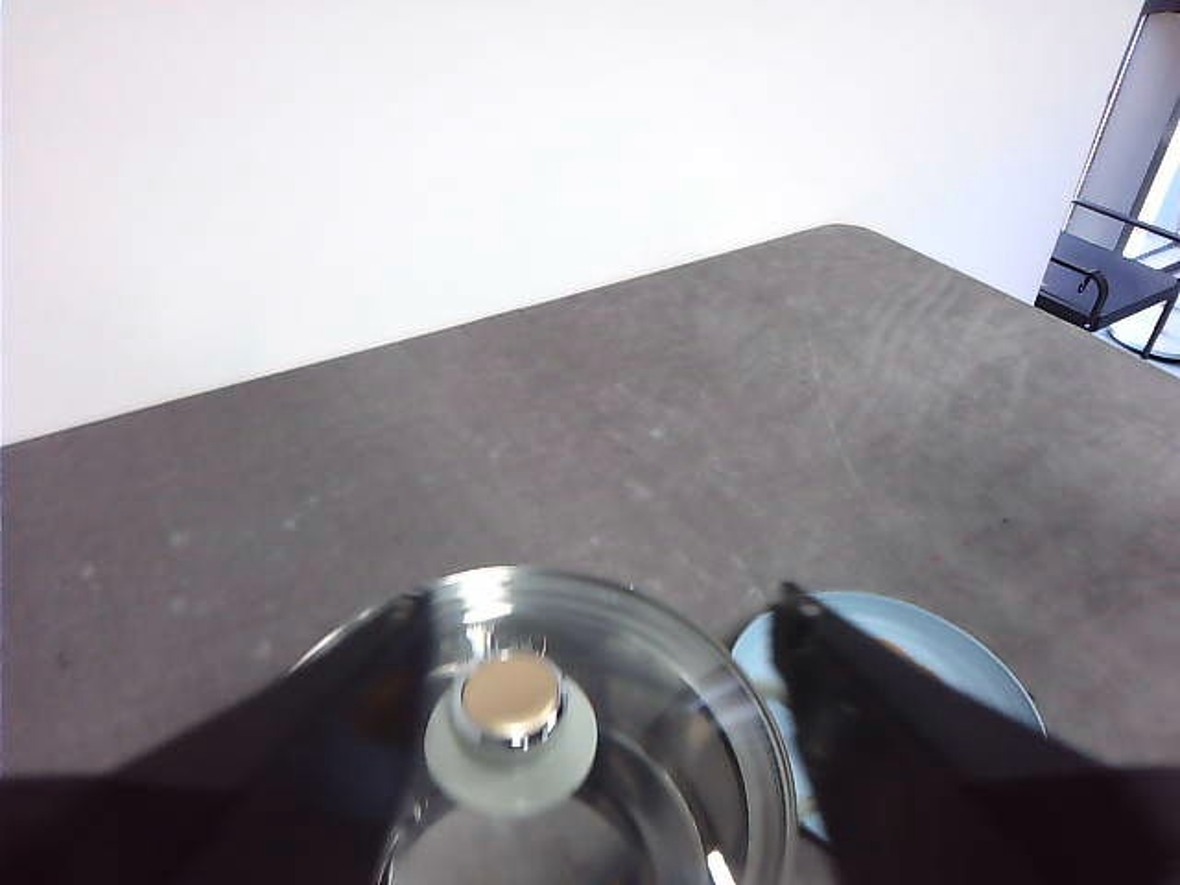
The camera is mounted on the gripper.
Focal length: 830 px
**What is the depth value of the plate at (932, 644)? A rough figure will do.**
0.58 meters

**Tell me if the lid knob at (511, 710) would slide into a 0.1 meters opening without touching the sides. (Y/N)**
Y

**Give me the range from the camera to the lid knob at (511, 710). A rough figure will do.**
0.32 meters

